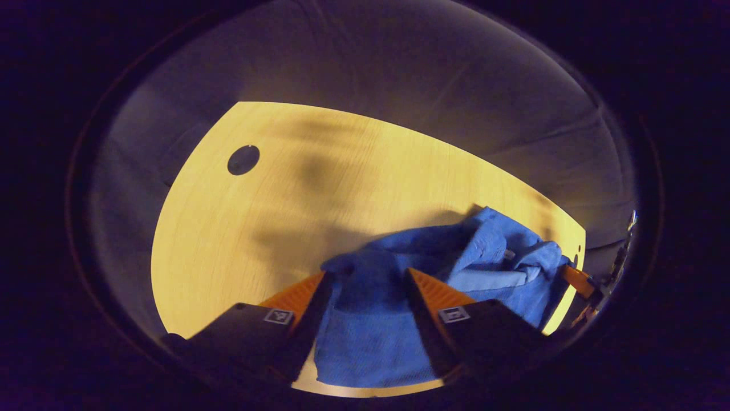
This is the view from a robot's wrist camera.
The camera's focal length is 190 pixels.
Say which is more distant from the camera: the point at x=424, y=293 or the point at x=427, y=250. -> point at x=427, y=250
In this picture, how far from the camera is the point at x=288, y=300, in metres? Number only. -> 0.087
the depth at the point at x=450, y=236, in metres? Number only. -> 0.189
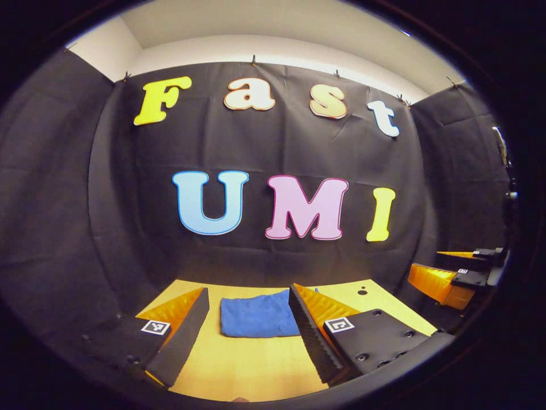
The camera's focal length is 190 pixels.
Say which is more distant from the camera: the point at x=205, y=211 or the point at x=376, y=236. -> point at x=376, y=236
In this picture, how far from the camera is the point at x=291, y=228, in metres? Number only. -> 0.715
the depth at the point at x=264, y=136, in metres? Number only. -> 0.648
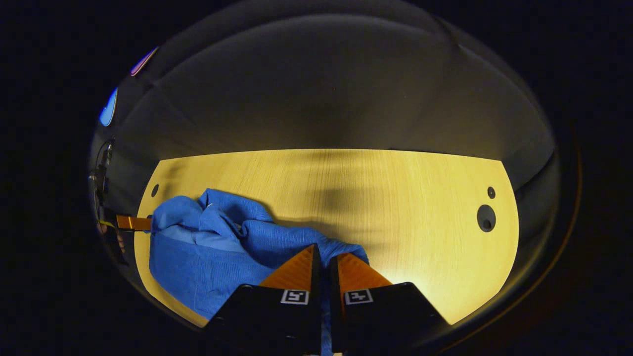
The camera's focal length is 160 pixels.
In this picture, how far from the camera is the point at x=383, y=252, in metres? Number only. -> 0.157
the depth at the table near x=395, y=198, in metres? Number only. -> 0.190
